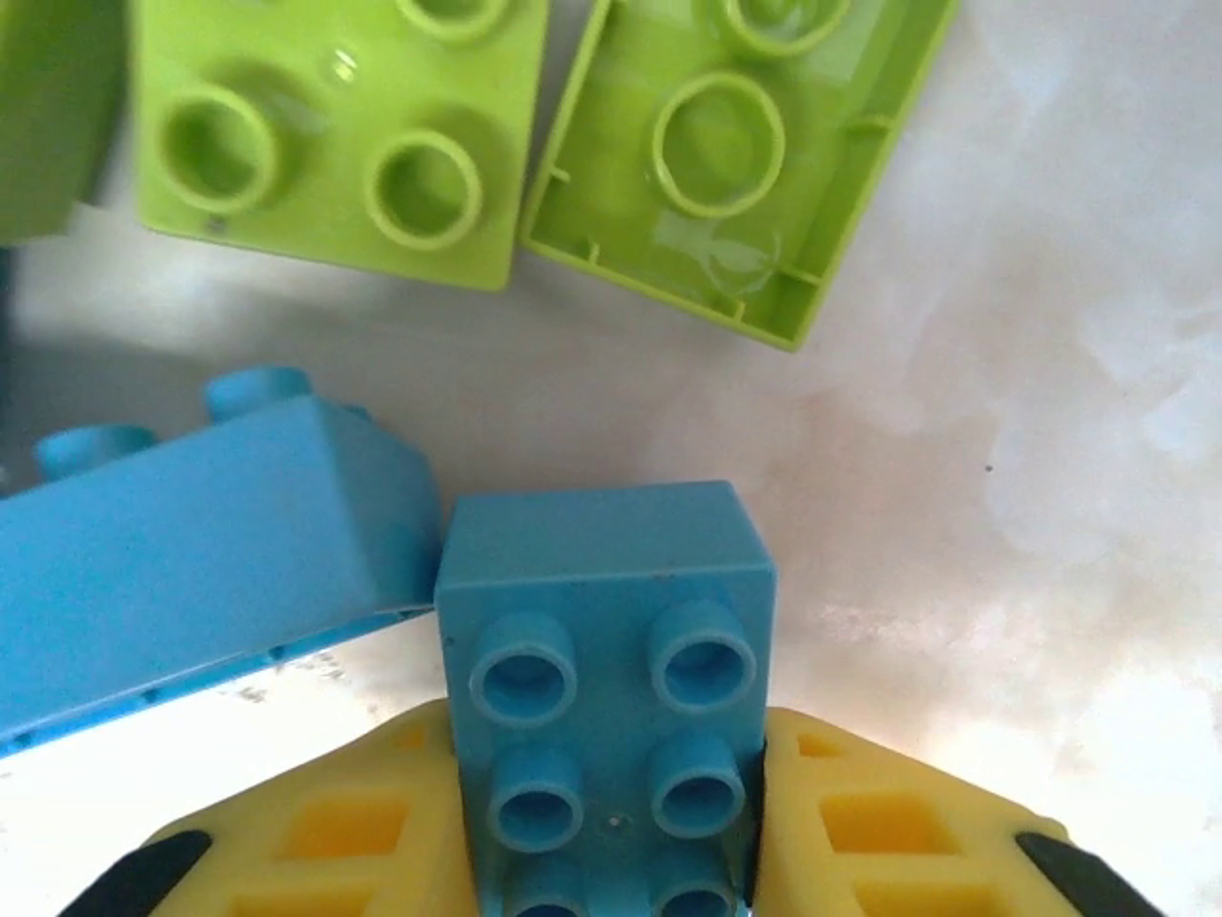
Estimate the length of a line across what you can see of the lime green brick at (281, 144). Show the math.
Actual size ≈ 3.1 cm
Edges: (138, 144), (527, 144)
Size in pixels = 527 − 138 = 389 px
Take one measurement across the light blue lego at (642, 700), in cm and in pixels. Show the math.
Actual size ≈ 3.0 cm
Edges: (451, 700), (764, 700)
Size in pixels = 764 − 451 = 313 px
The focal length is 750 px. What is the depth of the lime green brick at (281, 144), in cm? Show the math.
Depth = focal length × actual size / size in pixels = 750 × 3.1 / 389 = 6.0 cm
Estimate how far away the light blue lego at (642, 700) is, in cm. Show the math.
Depth = focal length × actual size / size in pixels = 750 × 3.0 / 313 = 7.2 cm
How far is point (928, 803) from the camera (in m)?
0.066
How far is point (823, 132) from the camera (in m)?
0.077
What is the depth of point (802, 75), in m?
0.075
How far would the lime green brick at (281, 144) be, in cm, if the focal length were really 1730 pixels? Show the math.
Depth = focal length × actual size / size in pixels = 1730 × 3.1 / 389 = 13.8 cm
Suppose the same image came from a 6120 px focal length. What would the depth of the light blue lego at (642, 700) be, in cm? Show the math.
Depth = focal length × actual size / size in pixels = 6120 × 3.0 / 313 = 58.7 cm
